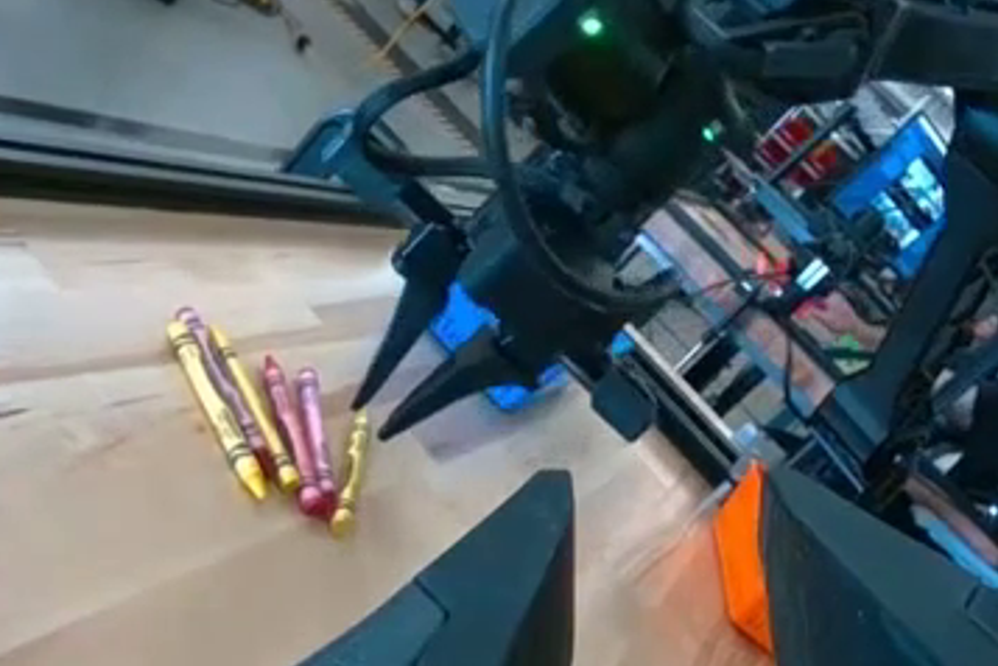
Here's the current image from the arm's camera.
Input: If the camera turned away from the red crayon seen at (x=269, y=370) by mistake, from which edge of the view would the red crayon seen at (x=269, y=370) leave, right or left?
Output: left
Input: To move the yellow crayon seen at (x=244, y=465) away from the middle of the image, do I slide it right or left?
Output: left
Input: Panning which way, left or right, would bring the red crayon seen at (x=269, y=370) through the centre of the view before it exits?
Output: left
